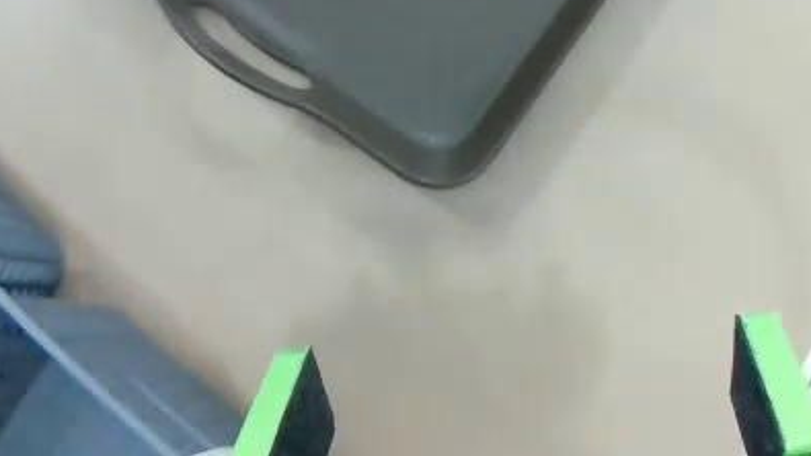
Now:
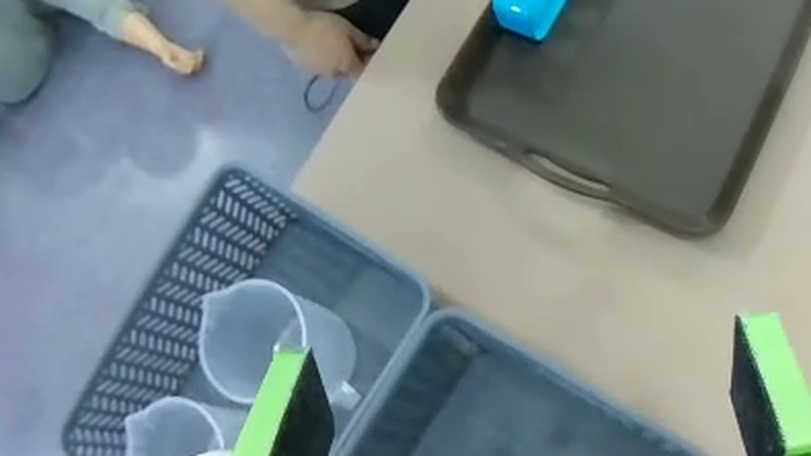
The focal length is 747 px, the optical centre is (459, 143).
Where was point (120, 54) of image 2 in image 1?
out of view
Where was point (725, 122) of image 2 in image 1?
[516, 7]
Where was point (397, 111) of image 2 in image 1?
out of view
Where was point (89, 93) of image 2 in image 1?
out of view
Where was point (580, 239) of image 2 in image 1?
[254, 155]
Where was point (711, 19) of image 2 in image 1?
out of view
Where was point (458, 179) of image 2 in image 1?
[98, 34]
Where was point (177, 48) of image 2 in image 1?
out of view
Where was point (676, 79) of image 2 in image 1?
out of view
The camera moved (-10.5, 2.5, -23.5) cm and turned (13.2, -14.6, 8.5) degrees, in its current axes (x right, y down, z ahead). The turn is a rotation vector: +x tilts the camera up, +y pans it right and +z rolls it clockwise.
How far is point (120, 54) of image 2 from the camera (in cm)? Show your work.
In image 1: out of view, so can't triangulate
Depth by eye ≈ 214.4 cm
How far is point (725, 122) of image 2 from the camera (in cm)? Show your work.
In image 1: (516, 7)
Lens distortion: too large to triangulate
Depth by eye ≈ 63.2 cm
